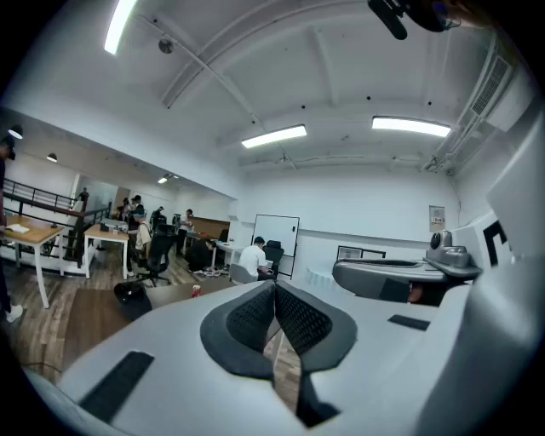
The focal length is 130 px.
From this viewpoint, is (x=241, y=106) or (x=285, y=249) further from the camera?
(x=285, y=249)

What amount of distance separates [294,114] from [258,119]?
707 millimetres

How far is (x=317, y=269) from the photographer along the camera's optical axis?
2166mm

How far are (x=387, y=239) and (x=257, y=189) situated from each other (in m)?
3.48

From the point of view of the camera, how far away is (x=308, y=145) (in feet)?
8.59

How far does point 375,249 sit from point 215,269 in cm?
392.4

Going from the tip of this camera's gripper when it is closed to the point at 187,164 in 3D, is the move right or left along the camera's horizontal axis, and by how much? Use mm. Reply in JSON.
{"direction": "left", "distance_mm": 1857}

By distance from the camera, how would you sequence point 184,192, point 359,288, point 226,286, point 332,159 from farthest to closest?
1. point 184,192
2. point 332,159
3. point 226,286
4. point 359,288

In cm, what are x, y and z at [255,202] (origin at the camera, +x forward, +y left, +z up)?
(367.0, 48.8, 42.8)

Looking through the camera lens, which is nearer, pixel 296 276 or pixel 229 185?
pixel 296 276

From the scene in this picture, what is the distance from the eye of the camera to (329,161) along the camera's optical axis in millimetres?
2721

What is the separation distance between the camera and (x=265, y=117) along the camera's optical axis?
2118 mm

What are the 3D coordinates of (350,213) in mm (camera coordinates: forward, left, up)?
(2511, -1664, 79)

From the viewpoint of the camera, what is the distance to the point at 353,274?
0.321 ft

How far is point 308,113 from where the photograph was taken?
1866 millimetres

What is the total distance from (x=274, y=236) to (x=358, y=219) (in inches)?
75.09

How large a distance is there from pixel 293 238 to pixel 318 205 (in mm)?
938

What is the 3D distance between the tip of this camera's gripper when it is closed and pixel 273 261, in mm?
2677

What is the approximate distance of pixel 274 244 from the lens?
2.88 meters

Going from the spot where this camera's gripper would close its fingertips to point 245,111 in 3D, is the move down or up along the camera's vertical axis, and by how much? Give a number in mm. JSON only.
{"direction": "up", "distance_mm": 2073}

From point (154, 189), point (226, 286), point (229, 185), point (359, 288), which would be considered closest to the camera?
point (359, 288)

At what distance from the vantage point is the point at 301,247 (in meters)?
2.90

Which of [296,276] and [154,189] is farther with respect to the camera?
[154,189]

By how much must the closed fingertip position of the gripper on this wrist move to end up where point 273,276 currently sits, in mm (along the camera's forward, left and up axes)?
(1999, -9, -978)

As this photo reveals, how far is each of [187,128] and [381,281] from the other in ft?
11.52

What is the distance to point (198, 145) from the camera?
2.52m

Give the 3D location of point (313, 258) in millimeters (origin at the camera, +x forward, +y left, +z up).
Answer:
(2727, -917, -930)
